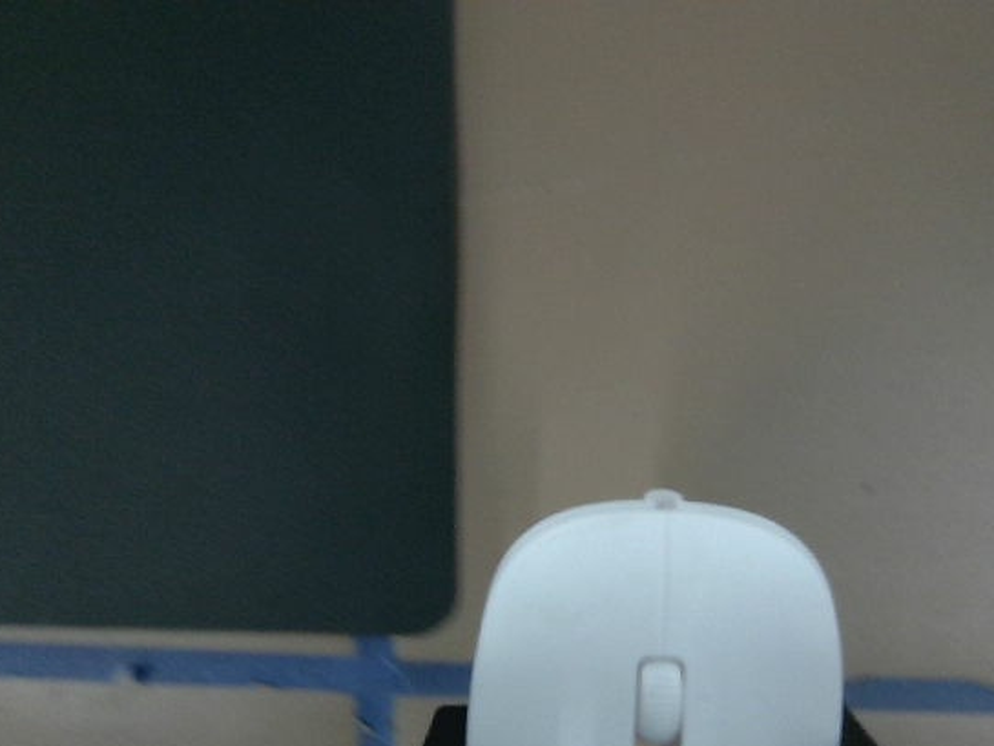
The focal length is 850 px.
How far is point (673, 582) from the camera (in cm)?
13.2
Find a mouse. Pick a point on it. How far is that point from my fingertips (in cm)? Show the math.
Where the fingertips would meet: at (636, 743), depth ≈ 16.0 cm
Mouse: at (653, 728), depth ≈ 13.3 cm
Forward = object depth − fingertip depth = 13.3 − 16.0 = -2.7 cm
Right of the fingertips ≈ 0.1 cm
Down from the fingertips ≈ -1.2 cm
Total distance = √(forward² + right² + down²) = √((-2.7)² + 0.1² + (-1.2)²) = 3.0 cm
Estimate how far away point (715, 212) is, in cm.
19.0
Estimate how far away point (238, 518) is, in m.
0.20
